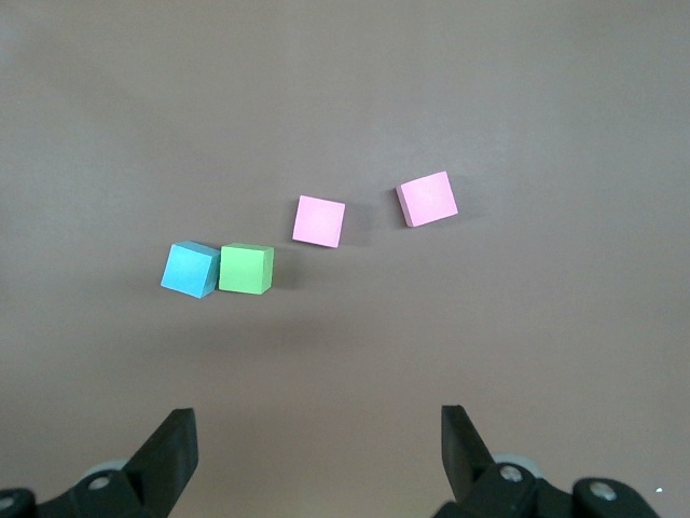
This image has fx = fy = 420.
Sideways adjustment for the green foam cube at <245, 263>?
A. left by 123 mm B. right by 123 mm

A

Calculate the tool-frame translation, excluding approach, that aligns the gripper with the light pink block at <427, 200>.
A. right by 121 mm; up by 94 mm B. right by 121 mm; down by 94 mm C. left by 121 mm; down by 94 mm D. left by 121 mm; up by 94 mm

A

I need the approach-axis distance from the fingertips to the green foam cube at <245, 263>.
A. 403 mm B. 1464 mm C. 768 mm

A

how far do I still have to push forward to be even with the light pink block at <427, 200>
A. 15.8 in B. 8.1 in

A

